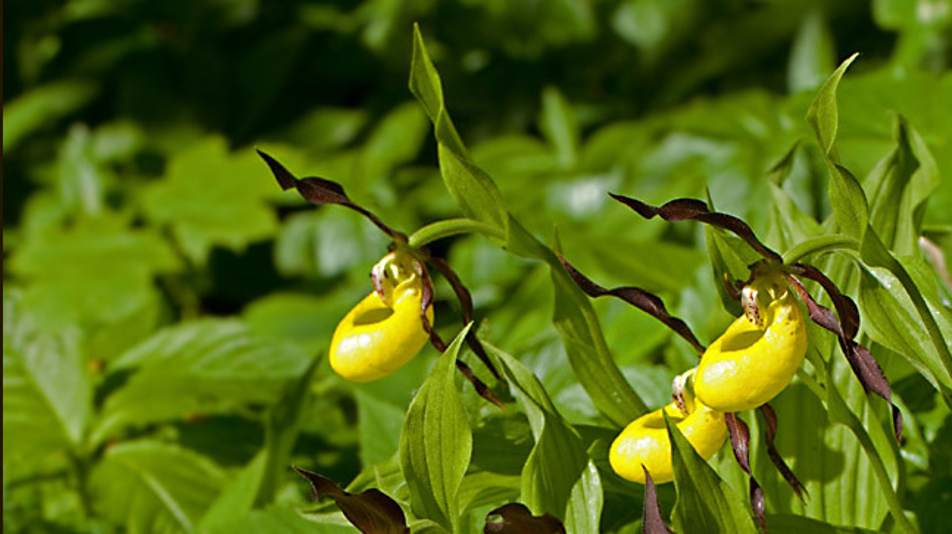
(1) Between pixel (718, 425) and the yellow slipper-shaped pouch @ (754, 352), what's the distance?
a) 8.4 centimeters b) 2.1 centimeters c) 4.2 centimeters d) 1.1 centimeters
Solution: c
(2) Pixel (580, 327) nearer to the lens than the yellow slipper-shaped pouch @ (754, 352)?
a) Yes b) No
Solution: b
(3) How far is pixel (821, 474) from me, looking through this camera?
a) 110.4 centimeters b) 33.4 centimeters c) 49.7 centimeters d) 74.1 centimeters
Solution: c
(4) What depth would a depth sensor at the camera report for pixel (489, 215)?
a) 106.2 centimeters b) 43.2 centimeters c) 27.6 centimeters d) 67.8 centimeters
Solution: b
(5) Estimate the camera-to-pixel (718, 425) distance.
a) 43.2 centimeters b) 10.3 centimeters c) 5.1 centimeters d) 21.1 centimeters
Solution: a
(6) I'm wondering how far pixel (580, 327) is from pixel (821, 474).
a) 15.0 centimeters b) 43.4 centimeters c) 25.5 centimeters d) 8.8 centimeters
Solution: d
